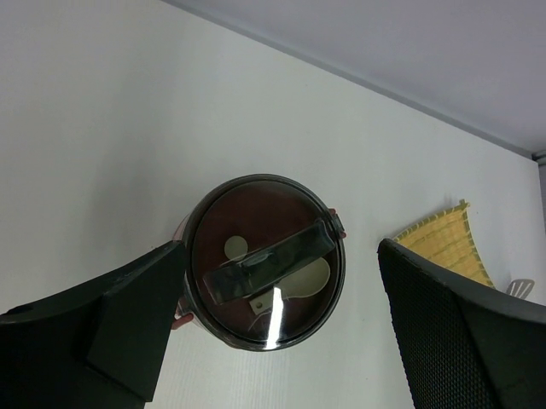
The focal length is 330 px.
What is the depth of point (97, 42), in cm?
43.2
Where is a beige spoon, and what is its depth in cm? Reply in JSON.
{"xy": [305, 281], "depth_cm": 28.1}
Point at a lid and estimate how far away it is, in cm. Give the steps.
Pixel: (266, 274)
Opposite edges: (266, 175), (266, 348)
Size in pixels = 348 - 175 = 173 px
True size: about 13.8 cm
Distance = focal length * true size / size in pixels = 330 * 13.8 / 173 = 26.3 cm
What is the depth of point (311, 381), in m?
0.448
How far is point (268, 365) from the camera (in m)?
0.430
